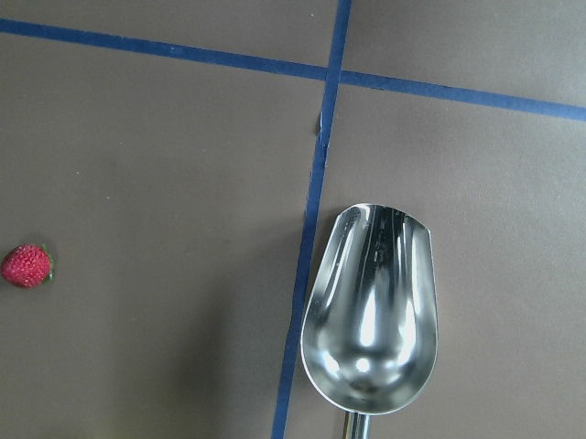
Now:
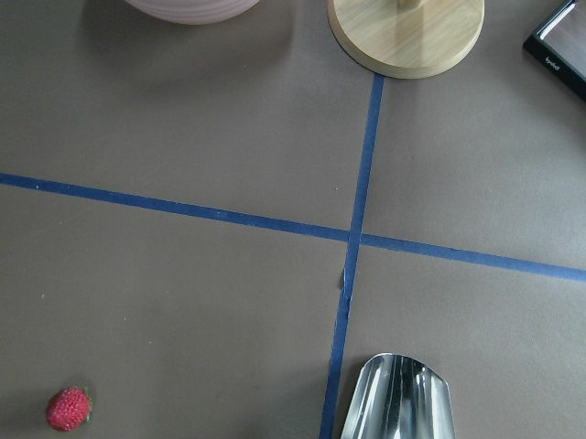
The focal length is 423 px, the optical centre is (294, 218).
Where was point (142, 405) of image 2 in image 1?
[106, 262]
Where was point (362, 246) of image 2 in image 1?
[341, 85]
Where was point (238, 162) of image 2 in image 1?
out of view
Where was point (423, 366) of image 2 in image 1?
[404, 215]
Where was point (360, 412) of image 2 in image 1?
[334, 264]
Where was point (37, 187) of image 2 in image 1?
out of view
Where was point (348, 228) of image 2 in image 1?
[325, 64]
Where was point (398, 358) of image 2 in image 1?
[378, 208]
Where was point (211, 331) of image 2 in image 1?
[173, 184]
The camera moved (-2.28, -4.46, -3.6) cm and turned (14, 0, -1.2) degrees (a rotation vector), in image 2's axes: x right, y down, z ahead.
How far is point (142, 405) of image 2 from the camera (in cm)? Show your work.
In image 1: (106, 262)
Lens distortion: small
Without the rotation = (106, 262) rotated by (-14, 0, 1.2) degrees = (93, 367)
Parallax in x = 93 - 142 = -49 px
Pixels from centre = 93 - 294 = -201 px
Depth = (focal length · move right - pixels from centre · move ahead) / parallax = (423 · (-2.28) - (-201) · (-3.6)) / (-49) = (-964.44 - 723.6) / (-49) = -1688.04 / (-49) = 34.4 cm
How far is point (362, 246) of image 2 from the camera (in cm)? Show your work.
In image 1: (341, 85)
Lens distortion: small
Without the rotation = (341, 85) rotated by (-14, 0, 1.2) degrees = (341, 193)
Parallax in y = 193 - 246 = -53 px
Pixels from centre = 193 - 218 = -25 px
Depth = (focal length · move down - pixels from centre · move ahead) / parallax = (423 · (-4.46) - (-25) · (-3.6)) / (-53) = (-1886.58 - 90) / (-53) = -1976.58 / (-53) = 37.3 cm
